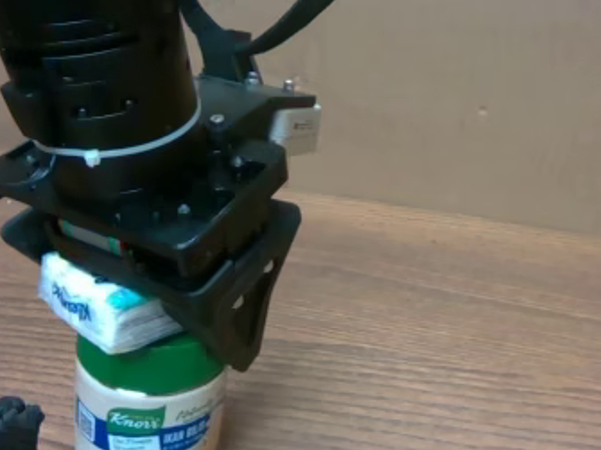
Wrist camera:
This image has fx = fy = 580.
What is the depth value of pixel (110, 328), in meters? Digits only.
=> 0.211
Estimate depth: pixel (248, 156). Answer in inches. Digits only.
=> 8.8
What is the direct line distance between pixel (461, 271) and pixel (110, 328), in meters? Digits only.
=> 0.368
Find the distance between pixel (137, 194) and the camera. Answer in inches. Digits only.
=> 7.9
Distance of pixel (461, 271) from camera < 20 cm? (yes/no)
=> no
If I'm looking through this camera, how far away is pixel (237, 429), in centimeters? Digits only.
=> 33.8
